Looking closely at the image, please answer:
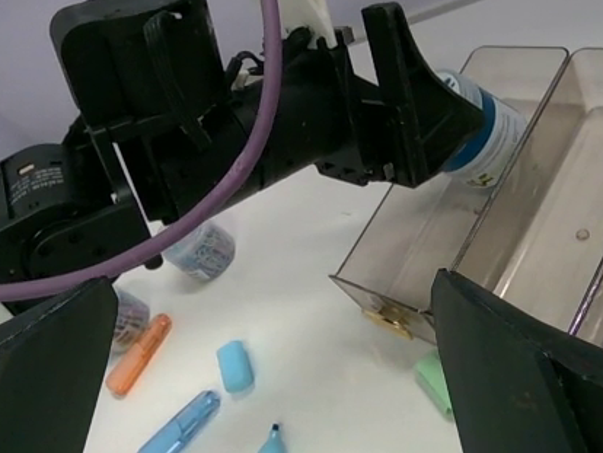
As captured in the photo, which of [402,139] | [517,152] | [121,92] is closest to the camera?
[121,92]

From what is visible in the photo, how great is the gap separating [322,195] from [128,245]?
30.1 centimetres

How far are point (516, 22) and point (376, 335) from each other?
0.330 meters

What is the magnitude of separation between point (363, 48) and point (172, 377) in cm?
40.6

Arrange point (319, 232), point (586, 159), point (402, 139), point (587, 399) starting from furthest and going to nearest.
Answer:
point (319, 232) > point (586, 159) > point (402, 139) > point (587, 399)

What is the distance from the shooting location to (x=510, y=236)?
403 mm

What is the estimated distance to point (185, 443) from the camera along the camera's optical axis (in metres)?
0.465

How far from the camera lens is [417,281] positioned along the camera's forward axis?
17.30 inches

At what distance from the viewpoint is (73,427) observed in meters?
0.121

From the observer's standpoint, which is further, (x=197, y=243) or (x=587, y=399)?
(x=197, y=243)

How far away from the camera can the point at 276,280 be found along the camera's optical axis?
518 millimetres

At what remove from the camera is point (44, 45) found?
811 millimetres

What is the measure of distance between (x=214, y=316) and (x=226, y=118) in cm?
29.0

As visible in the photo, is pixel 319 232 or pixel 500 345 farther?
pixel 319 232

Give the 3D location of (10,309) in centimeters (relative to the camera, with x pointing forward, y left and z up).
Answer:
(25.7, 13.1, -3.7)

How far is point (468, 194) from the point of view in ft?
1.497

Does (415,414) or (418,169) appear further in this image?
(415,414)

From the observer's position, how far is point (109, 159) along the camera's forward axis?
9.82 inches

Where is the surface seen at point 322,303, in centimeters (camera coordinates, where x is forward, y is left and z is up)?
(47.6, -1.7, -6.3)

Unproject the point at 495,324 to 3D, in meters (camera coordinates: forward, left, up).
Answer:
(0.106, -0.035, -0.018)

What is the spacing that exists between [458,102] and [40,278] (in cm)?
23.3

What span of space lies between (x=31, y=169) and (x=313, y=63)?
151 millimetres

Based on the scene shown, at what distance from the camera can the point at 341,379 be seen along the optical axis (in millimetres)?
428
